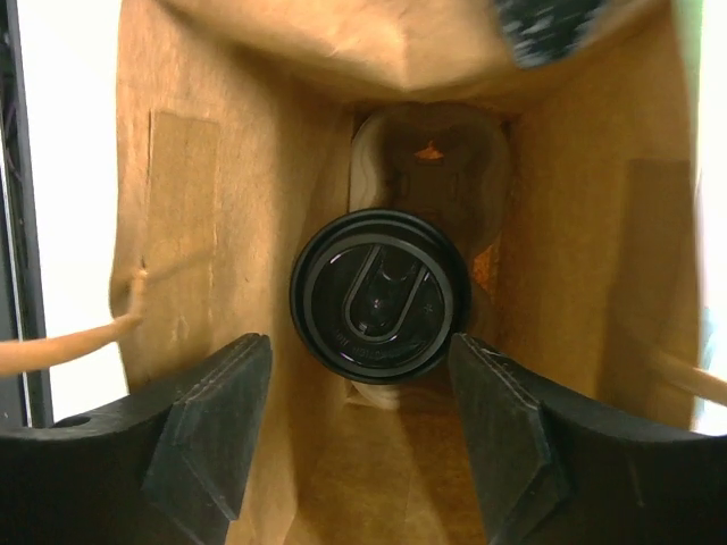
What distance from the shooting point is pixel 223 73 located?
119mm

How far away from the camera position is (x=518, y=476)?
3.64 inches

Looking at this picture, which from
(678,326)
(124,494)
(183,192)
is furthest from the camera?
(183,192)

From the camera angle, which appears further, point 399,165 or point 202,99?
point 399,165

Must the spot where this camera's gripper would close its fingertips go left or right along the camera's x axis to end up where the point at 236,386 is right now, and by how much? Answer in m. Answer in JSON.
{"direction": "left", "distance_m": 0.030}

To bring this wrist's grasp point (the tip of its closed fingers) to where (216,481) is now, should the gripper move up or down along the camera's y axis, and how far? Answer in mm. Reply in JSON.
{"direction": "down", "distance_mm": 30}

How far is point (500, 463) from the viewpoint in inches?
4.09

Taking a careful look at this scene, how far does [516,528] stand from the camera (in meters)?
0.094

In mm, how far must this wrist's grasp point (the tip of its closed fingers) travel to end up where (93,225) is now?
212

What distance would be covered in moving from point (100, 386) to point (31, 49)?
0.674 ft

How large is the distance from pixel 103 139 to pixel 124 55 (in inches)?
8.50

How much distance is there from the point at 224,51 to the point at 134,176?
0.045 m

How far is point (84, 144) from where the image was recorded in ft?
0.875

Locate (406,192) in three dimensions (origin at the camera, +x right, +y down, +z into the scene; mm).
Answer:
(23, -40, 230)

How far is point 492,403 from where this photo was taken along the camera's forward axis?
0.362 ft

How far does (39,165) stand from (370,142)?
0.197 m

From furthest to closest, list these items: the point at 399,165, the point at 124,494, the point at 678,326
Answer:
the point at 399,165, the point at 678,326, the point at 124,494

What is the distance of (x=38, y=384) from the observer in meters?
0.275

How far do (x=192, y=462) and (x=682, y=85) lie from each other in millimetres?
124

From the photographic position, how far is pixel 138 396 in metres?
0.089

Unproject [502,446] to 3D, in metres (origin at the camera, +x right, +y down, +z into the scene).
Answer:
(0.033, 0.041, 0.103)

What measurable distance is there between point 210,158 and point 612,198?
10.7 cm

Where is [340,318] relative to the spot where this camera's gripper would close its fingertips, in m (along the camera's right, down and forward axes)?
(-0.005, 0.000, 0.026)

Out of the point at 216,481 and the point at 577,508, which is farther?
the point at 216,481

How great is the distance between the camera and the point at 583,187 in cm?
13.5

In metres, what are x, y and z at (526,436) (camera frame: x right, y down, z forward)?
(0.033, 0.033, 0.087)

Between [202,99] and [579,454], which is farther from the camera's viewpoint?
[202,99]
